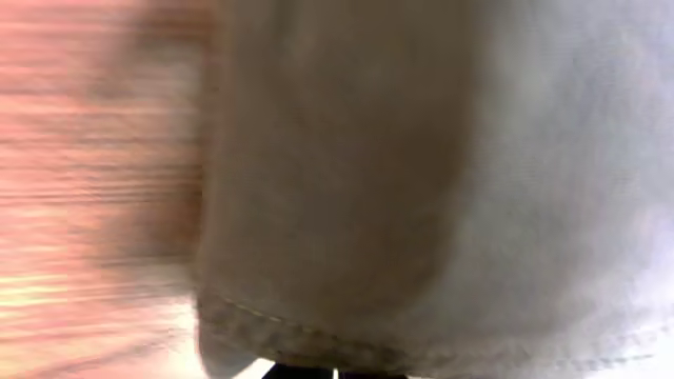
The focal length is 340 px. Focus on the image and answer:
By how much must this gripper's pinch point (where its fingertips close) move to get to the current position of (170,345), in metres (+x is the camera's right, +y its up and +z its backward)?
(-0.045, -0.009, 0.002)

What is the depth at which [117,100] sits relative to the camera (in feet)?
0.219

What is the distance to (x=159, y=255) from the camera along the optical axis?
8.3cm

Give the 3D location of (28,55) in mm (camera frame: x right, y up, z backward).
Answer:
(-56, 25, -62)

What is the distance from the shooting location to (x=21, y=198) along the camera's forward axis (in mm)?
72

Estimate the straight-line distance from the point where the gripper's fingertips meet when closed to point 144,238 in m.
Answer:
0.052

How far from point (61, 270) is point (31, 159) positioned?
0.027 metres

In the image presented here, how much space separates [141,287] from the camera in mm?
85

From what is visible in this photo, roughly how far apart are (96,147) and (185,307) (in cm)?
4.5

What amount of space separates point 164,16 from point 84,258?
58 mm

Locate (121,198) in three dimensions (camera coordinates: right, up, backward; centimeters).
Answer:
(-4.8, -0.2, -7.5)

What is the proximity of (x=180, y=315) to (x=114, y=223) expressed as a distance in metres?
0.030

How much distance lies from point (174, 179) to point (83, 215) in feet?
0.071

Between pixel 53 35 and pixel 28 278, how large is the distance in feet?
0.183

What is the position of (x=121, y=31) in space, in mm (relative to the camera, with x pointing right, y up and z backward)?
(-40, 29, -62)

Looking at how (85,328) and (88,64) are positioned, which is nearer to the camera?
(88,64)

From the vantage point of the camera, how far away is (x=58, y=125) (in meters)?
0.067

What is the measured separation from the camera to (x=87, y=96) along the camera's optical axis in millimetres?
66

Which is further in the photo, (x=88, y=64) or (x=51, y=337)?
(x=51, y=337)

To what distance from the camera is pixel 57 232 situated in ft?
0.249

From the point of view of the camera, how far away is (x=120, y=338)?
0.089 m

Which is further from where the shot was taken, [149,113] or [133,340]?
[133,340]

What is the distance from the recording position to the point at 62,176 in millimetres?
72
